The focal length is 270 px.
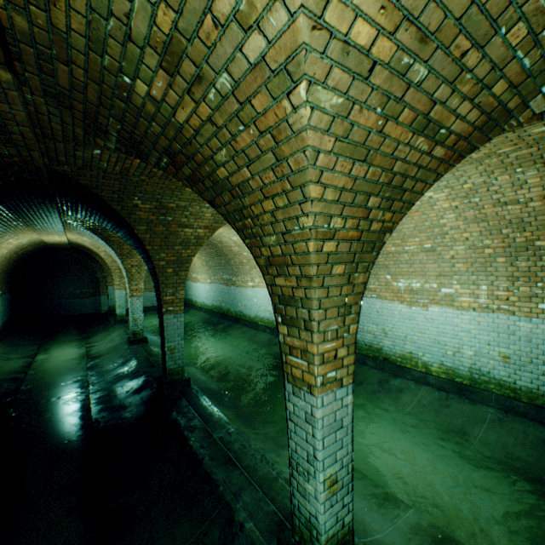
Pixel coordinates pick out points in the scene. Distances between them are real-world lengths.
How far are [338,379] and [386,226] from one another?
1.38 metres

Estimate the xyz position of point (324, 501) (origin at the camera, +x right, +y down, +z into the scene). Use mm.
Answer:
(438, 1945, 2318)

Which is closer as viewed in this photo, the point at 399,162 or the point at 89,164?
the point at 399,162

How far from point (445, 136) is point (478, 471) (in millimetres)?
5171

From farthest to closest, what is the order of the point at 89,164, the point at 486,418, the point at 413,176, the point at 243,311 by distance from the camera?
the point at 243,311
the point at 486,418
the point at 89,164
the point at 413,176

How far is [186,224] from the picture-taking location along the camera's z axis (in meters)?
5.84

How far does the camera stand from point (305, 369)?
2.34 m

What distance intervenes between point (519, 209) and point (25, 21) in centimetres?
622

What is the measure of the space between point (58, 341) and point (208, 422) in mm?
12225

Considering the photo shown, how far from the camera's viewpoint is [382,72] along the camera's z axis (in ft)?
4.54

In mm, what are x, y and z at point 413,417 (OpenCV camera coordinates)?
(2899, 2987, 5605)

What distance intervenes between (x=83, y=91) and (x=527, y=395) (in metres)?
7.68

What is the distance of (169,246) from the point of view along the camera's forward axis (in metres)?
6.01

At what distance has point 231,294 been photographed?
14.5 metres

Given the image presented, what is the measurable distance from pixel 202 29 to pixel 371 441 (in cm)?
619

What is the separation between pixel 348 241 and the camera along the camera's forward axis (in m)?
2.13

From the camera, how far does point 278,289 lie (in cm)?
246

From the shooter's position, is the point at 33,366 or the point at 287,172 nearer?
the point at 287,172

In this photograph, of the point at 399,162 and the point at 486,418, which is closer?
the point at 399,162

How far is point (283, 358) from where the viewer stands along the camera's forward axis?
8.45 ft

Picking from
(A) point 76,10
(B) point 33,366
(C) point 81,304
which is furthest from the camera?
(C) point 81,304

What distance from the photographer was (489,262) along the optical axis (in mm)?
5246

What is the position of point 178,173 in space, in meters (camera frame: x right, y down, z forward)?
(-0.90, -0.95, 2.60)
